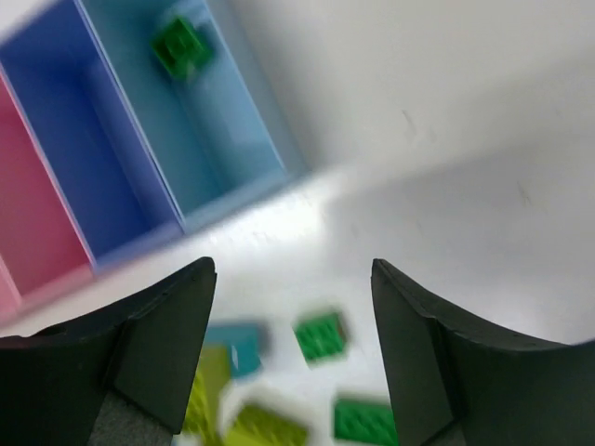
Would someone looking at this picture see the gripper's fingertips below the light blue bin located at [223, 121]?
Yes.
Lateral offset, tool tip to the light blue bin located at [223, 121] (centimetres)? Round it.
Left: 6 centimetres.
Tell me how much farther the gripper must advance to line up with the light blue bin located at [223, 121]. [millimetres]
About 160 millimetres.
